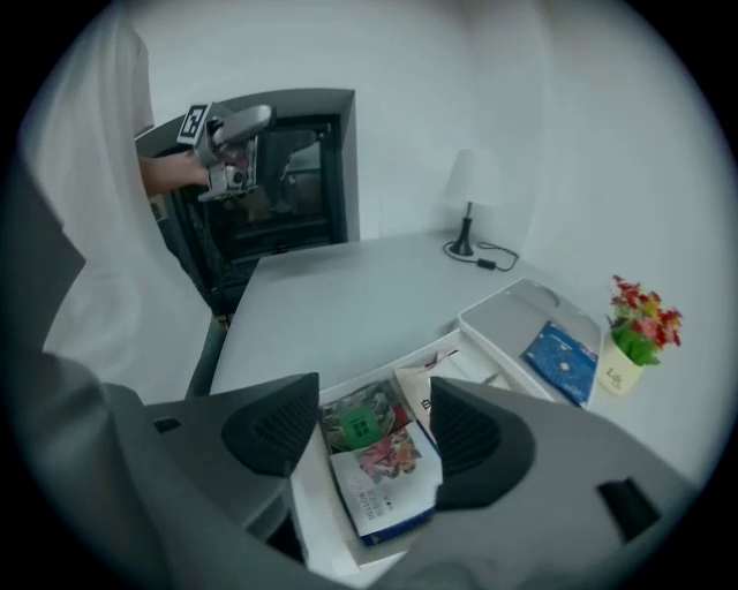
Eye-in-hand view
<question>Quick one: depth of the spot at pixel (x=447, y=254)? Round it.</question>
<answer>Approximately 60 centimetres.</answer>
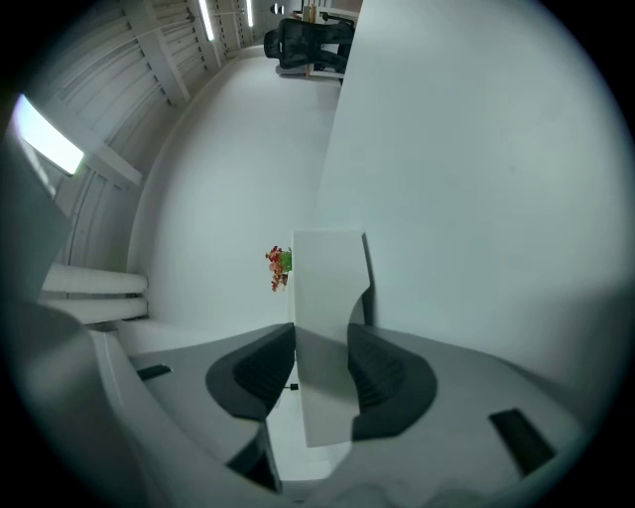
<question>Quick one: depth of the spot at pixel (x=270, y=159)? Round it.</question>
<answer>Approximately 132 centimetres.</answer>
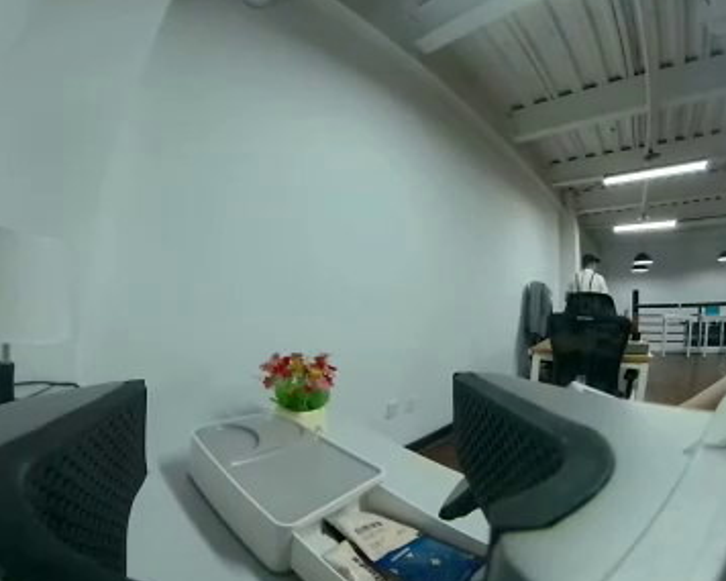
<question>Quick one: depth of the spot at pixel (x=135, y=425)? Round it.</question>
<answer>Approximately 7 centimetres.</answer>
